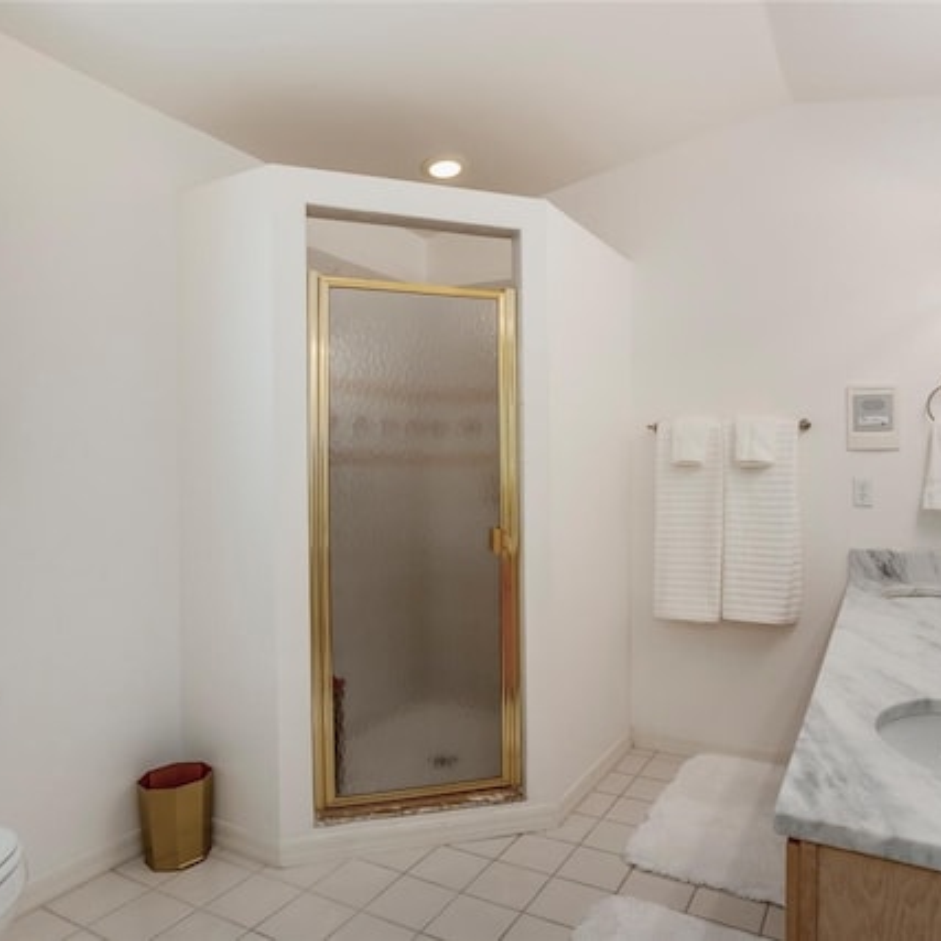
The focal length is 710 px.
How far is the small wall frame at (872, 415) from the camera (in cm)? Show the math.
Edge pixels: (872, 386), (872, 451)
Physical size ≈ 24.1 cm
Size in pixels = 451 − 386 = 65 px
Depth = focal length × physical size ÷ size in pixels = 710 × 24.1 ÷ 65 = 263.2 cm
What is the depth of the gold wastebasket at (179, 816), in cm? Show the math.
Edge pixels: (173, 762), (173, 871)
Physical size ≈ 32.3 cm
Size in pixels = 871 − 762 = 109 px
Depth = focal length × physical size ÷ size in pixels = 710 × 32.3 ÷ 109 = 210.4 cm
